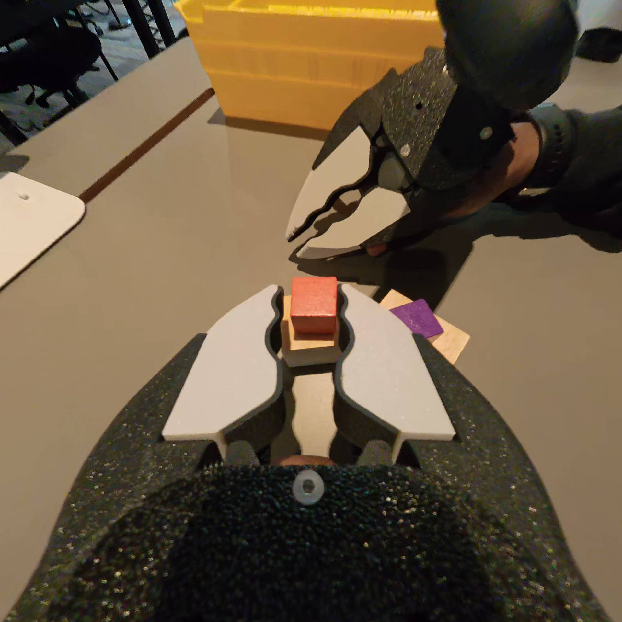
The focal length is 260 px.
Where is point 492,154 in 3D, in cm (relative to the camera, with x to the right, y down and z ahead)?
(10.2, -8.8, 14.7)

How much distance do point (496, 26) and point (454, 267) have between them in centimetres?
17.1

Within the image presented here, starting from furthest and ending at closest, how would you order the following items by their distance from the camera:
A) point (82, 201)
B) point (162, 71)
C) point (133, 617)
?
point (162, 71), point (82, 201), point (133, 617)

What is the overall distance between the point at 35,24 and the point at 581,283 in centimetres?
194.0

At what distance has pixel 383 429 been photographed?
0.065 meters

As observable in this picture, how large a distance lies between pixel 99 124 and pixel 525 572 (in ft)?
1.782

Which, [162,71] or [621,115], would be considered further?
[162,71]

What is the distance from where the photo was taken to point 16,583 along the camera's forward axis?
0.144 meters

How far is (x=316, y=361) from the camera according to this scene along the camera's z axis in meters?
0.179

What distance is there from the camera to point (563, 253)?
225mm

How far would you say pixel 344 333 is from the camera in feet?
0.342

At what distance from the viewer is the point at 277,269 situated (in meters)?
0.233

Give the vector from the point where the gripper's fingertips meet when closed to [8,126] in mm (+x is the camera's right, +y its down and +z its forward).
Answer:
(-1443, -870, 1100)

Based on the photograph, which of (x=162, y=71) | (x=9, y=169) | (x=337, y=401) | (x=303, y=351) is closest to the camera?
(x=337, y=401)

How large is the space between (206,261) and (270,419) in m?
0.205

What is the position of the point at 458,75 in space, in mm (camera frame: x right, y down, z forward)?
(52, -82, 91)

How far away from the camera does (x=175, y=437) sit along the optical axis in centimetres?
6.2

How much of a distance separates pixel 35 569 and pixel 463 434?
23.8cm

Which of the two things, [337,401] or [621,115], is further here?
[621,115]

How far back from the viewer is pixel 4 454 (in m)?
0.175

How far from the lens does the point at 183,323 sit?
214mm

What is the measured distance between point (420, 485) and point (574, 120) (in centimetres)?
27.0

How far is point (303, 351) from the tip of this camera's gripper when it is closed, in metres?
0.038

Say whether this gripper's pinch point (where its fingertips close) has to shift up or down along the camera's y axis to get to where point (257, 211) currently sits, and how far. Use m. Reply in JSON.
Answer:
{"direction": "up", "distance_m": 0.093}

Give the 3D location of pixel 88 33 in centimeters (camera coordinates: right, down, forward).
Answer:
(-121.2, -151.3, 142.2)

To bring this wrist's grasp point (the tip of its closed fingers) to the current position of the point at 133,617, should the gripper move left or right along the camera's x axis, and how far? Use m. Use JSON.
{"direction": "left", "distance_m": 0.024}

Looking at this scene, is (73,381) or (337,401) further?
(73,381)
